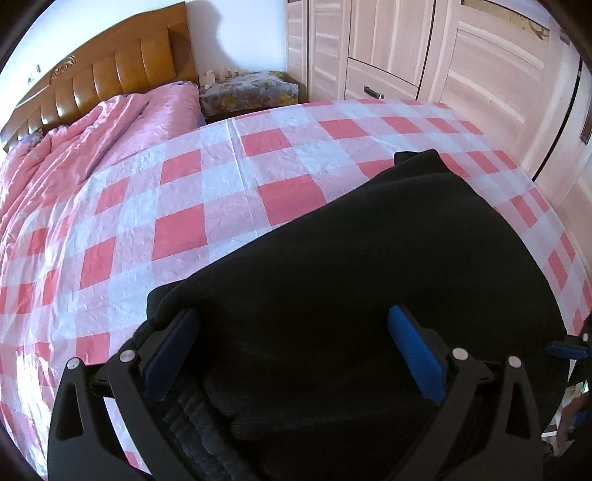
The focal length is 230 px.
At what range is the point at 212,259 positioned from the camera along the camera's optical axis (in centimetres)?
18.0

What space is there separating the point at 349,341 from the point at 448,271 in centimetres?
7.2

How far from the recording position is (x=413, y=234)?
0.121 meters

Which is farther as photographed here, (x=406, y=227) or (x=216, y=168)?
(x=216, y=168)

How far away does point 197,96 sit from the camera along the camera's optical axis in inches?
36.64

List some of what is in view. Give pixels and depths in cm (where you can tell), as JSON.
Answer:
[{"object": "black pants", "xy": [370, 281], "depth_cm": 10.9}, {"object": "rumpled pink duvet", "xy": [93, 137]}, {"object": "bedside table", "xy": [248, 93], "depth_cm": 104.3}, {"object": "ribbed waistband", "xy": [200, 426]}, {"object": "wooden headboard", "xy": [111, 70]}, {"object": "pink-and-white checked bed sheet", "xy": [185, 207], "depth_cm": 21.4}]

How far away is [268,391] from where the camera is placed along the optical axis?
3.65 inches

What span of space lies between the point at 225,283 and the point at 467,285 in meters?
0.139

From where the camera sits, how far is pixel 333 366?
97 millimetres

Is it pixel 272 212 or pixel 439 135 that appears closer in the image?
pixel 272 212

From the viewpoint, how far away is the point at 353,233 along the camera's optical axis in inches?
4.77

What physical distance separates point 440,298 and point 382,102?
0.411 metres

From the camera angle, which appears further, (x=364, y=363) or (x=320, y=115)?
(x=320, y=115)

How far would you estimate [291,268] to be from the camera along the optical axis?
4.35 inches

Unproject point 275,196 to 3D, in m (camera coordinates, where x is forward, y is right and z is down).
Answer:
(0.218, -0.019, -0.046)

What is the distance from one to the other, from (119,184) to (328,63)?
3.431 feet

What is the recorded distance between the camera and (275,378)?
9.5 cm

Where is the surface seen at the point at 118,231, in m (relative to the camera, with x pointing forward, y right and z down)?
(0.201, -0.200, -0.014)
